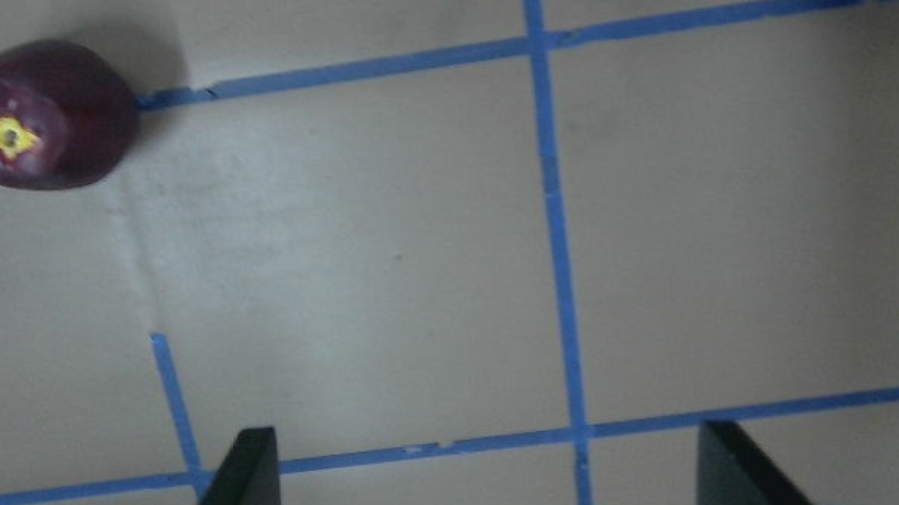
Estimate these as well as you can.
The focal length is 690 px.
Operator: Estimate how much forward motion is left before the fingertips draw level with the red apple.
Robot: 6.1 inches
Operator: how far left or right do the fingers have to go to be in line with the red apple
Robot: left 7.3 inches
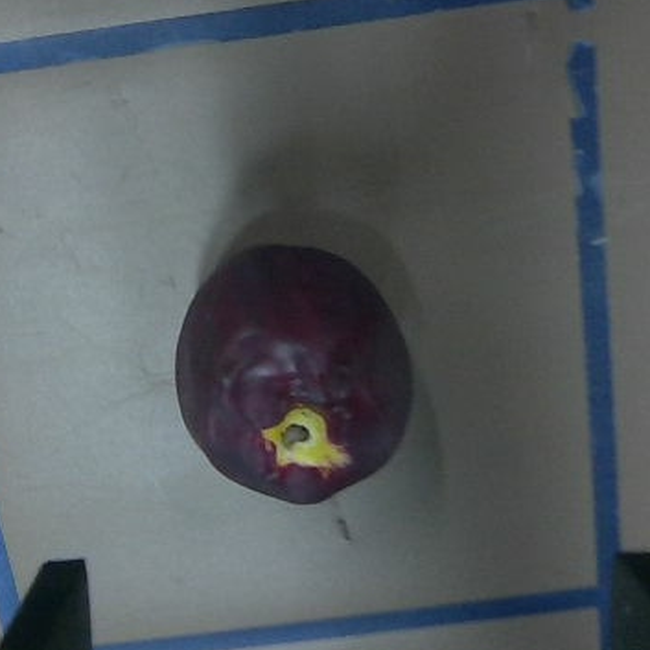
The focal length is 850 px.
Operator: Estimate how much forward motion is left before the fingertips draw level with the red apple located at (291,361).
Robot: 3.2 inches
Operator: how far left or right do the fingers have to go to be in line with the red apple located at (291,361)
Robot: left 0.4 inches
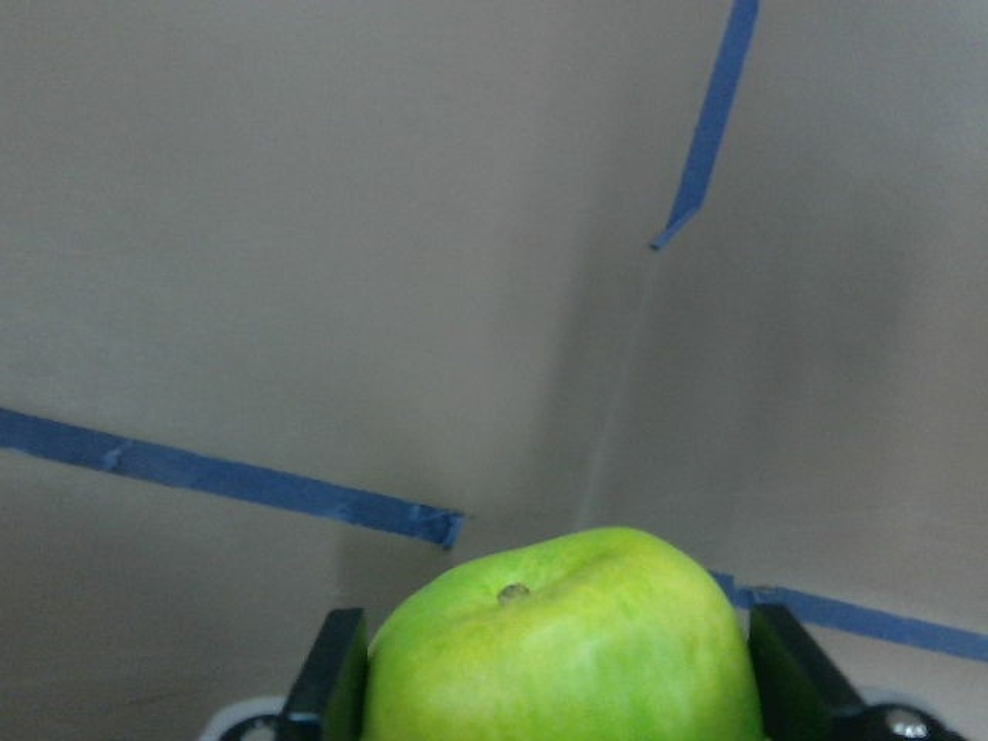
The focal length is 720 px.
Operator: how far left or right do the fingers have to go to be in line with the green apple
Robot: right 0.2 inches
